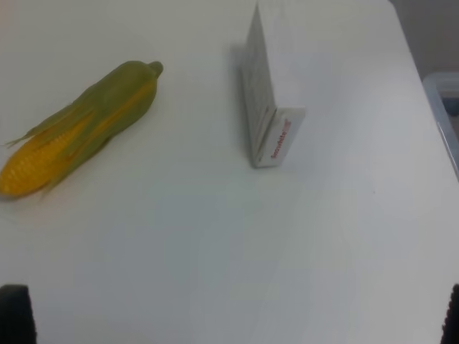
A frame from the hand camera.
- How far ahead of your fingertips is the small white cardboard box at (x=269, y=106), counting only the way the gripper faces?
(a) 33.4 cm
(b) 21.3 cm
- a
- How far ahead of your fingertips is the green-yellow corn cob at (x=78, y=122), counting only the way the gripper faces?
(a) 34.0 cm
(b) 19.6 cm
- a
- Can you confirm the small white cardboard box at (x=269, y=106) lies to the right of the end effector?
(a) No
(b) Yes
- b
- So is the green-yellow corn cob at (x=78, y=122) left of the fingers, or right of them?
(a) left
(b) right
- a
